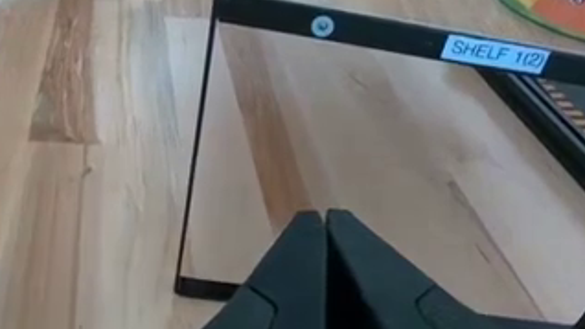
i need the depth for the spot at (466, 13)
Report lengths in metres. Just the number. 0.217
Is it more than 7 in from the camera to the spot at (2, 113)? Yep.
